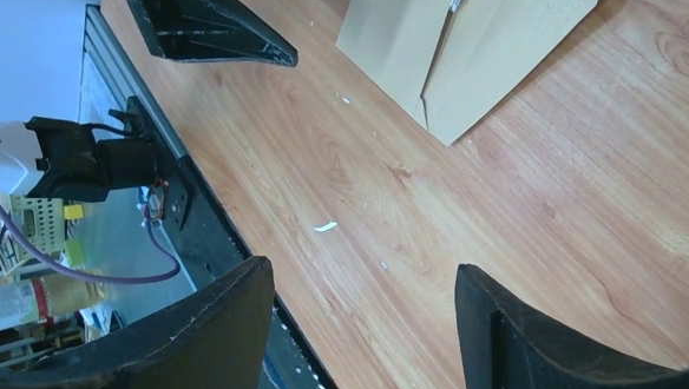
- Camera-to-point <229, 48> range (inches)?
- Roughly 12.6 in
- Camera-to-point <352, 361> range (inches)?
- Roughly 16.5 in
- Camera-to-point <443, 316> range (inches)?
- Roughly 13.2 in
- Camera-to-point <314, 369> range (inches)?
- Roughly 18.6 in
- Camera-to-point <532, 368> range (inches)?
- Roughly 2.8 in
